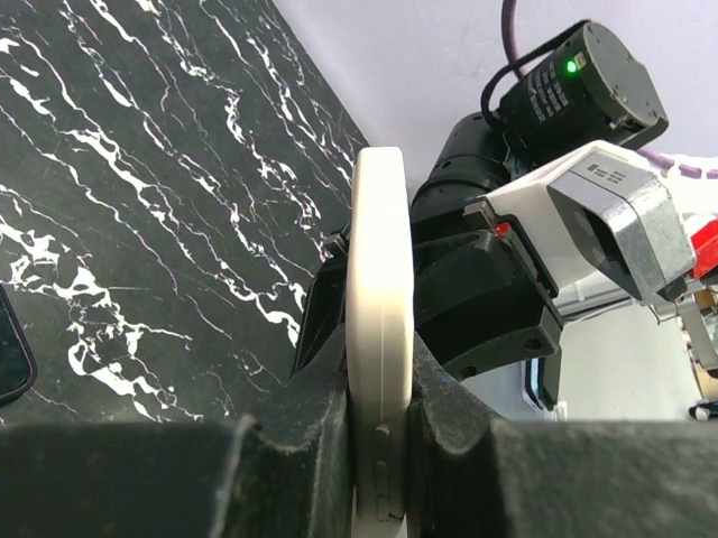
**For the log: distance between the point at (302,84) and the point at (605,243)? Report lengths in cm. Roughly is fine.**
Roughly 58 cm

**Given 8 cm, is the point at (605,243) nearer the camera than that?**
No

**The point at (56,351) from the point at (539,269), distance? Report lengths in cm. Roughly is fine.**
Roughly 29 cm

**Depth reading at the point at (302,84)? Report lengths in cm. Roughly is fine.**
Roughly 66 cm

